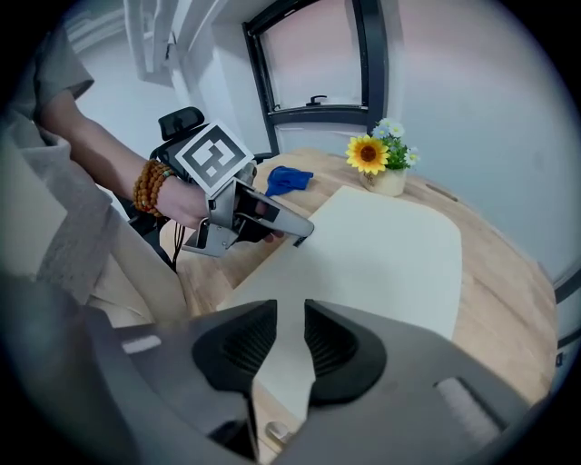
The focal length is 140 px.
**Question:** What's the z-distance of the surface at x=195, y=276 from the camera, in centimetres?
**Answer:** Estimated at 25.0 cm.

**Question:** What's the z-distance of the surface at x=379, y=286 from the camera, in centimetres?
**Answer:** Estimated at 12.8 cm.

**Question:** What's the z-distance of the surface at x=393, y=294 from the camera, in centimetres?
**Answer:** Estimated at 12.1 cm.

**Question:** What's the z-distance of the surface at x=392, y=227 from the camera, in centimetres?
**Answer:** Estimated at 15.8 cm.

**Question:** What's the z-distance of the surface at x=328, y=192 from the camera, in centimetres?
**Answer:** Estimated at 35.5 cm.

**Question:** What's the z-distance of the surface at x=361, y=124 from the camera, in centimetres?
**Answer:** Estimated at 57.4 cm.

